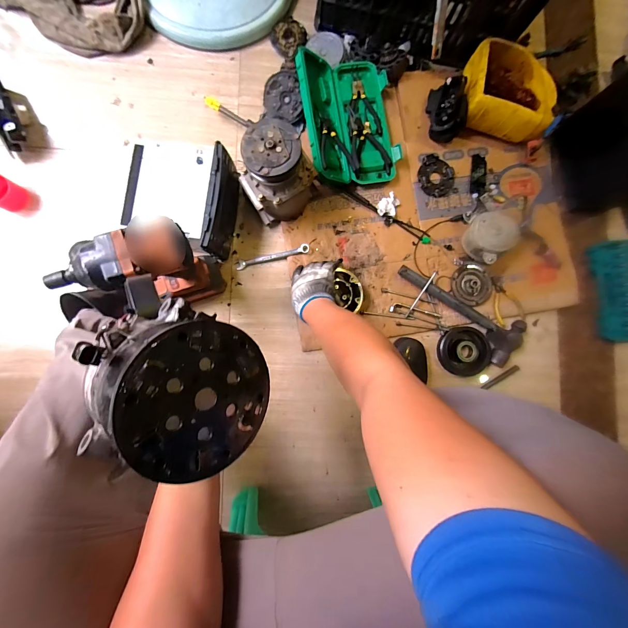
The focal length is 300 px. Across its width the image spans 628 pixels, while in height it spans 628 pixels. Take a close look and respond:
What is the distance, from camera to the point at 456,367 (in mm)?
720

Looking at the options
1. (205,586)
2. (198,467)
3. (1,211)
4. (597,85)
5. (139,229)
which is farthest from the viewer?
(597,85)

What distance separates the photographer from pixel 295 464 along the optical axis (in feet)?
2.219

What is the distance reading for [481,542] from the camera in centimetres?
17.3

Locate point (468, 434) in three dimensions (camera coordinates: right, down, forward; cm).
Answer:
(12.2, 9.5, 23.8)

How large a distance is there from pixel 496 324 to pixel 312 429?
50.8 centimetres

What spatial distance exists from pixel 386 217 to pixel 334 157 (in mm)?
180

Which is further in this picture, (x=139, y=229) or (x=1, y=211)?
(x=1, y=211)

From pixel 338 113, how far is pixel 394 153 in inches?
6.31

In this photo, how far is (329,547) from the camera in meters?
0.298

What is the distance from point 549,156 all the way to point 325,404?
2.725ft

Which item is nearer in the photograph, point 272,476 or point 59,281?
point 59,281

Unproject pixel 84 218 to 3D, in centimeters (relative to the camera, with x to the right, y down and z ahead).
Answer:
(-54.9, -22.8, 72.0)

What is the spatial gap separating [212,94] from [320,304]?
602 millimetres

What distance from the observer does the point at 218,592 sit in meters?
0.306

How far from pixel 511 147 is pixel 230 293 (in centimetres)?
76.0

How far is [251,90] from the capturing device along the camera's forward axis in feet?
2.390

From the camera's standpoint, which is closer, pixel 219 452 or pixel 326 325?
pixel 219 452

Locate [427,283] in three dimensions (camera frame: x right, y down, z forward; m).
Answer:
(0.259, -0.069, 0.688)

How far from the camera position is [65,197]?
698 mm

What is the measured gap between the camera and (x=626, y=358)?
1.025 meters

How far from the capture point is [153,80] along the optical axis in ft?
2.346

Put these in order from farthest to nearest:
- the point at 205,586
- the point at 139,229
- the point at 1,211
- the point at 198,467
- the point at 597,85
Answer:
1. the point at 597,85
2. the point at 1,211
3. the point at 139,229
4. the point at 205,586
5. the point at 198,467
